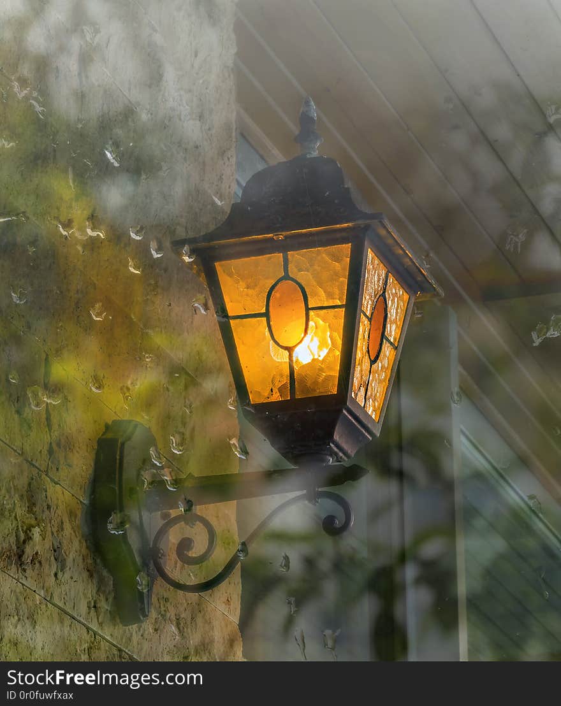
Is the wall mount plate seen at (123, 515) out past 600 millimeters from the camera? Yes
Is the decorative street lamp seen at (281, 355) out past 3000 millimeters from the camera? No
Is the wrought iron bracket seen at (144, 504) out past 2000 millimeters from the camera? No
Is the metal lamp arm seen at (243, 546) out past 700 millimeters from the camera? Yes
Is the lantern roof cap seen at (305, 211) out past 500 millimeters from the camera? Yes
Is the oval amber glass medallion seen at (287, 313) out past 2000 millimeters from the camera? No
